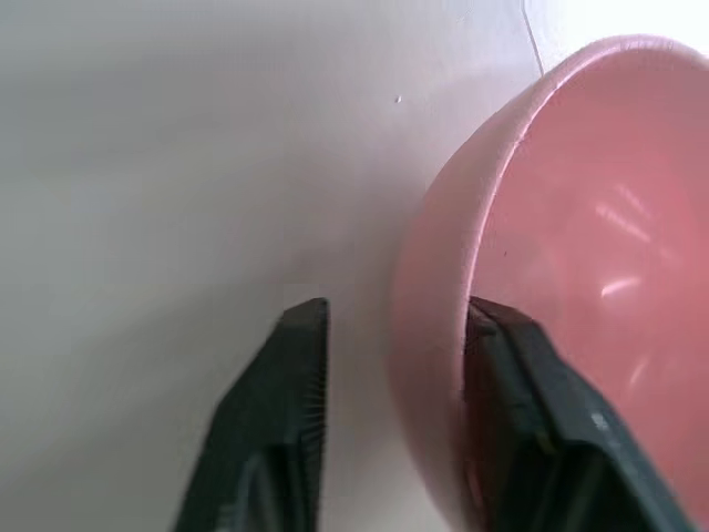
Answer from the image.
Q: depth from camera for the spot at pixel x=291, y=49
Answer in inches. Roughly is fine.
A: 5 inches
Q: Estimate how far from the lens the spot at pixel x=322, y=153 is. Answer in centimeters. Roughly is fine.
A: 12 centimeters
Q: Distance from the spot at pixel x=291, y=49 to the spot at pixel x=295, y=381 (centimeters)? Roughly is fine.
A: 9 centimeters
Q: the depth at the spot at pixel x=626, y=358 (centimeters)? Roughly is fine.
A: 15 centimeters
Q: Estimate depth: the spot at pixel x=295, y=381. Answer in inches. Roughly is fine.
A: 3 inches
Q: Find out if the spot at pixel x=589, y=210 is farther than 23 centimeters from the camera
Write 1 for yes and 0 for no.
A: 0
